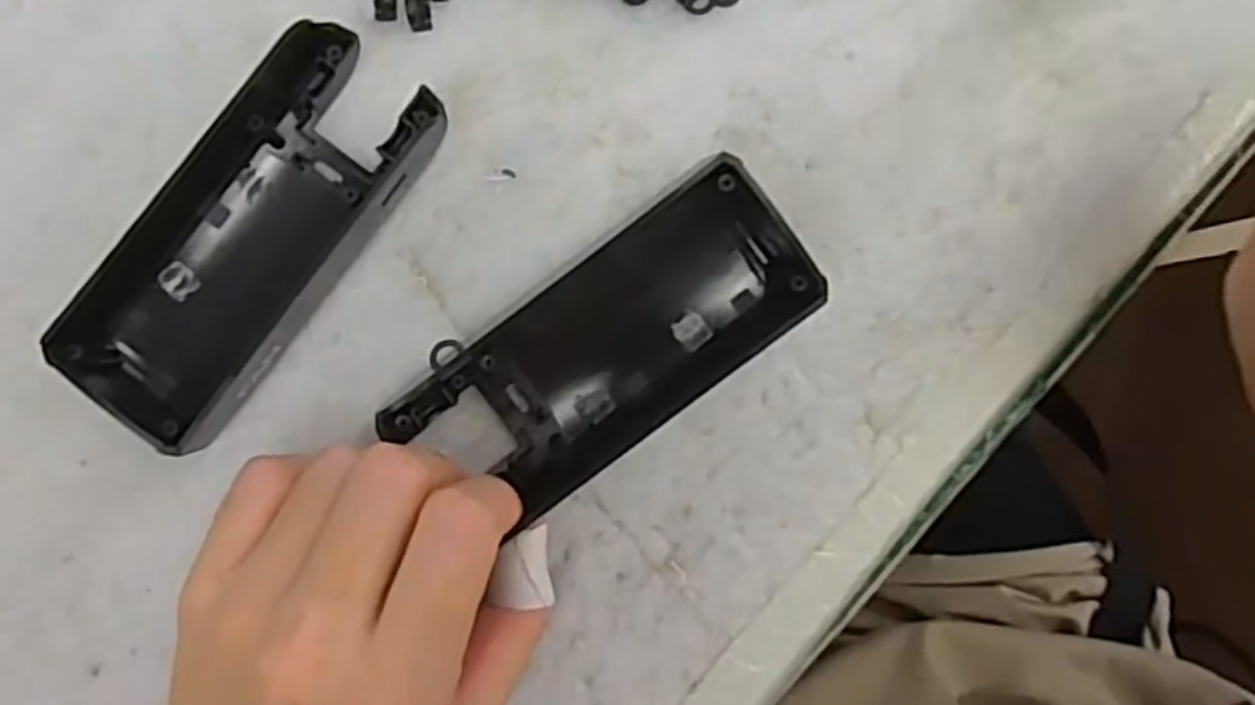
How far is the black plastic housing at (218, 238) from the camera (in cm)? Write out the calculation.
Edge pixels: (356, 35), (74, 388)
Real size ≈ 11.5 cm
Size in pixels = √((356 - 74)² + (388 - 35)²) = 452 px
Focal length ≈ 900 px
Distance from the camera = focal length · real size / size in pixels = 900 · 11.5 / 452 = 22.9 cm
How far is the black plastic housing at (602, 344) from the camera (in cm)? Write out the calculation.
Edge pixels: (378, 440), (741, 166)
Real size ≈ 11.4 cm
Size in pixels = √((741 - 378)² + (440 - 166)²) = 455 px
Distance from the camera = focal length · real size / size in pixels = 900 · 11.4 / 455 = 22.5 cm
